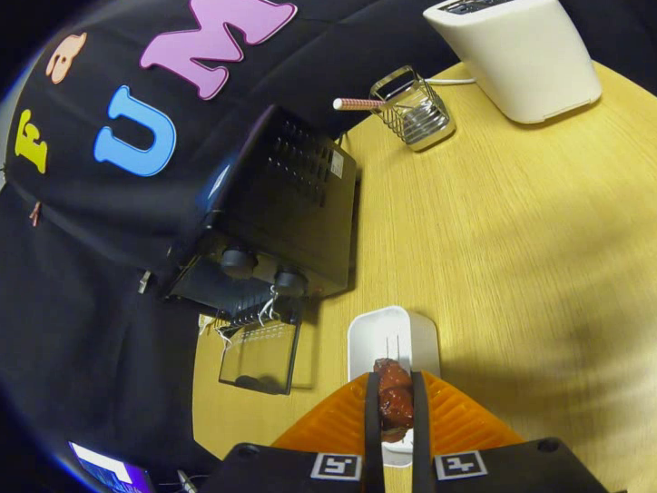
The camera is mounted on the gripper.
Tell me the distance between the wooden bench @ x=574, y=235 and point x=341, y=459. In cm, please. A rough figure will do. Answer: 24 cm
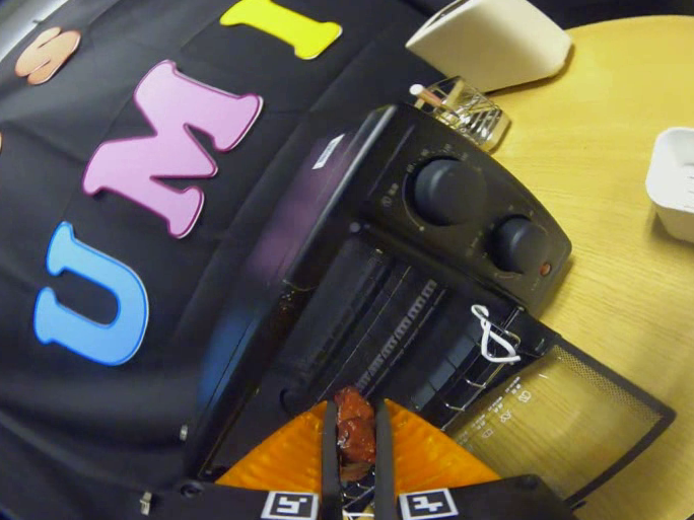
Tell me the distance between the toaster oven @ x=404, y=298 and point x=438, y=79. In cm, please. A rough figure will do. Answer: 72 cm
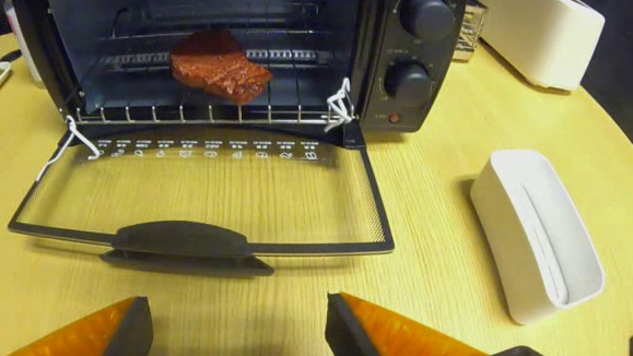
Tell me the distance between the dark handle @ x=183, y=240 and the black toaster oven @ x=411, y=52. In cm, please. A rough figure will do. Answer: 22 cm
